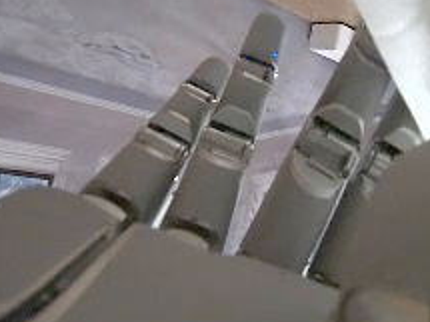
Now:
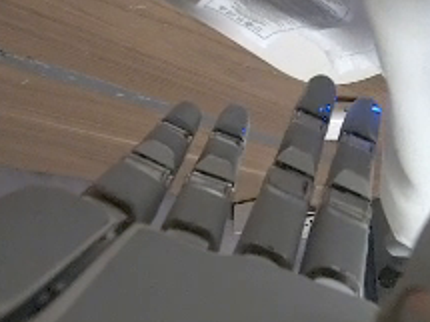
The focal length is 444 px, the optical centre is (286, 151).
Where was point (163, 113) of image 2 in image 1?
out of view
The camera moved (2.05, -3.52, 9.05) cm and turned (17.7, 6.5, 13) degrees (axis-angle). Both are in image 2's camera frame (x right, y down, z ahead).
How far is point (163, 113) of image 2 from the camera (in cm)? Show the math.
In image 1: out of view, so can't triangulate
Depth ≈ 36.4 cm
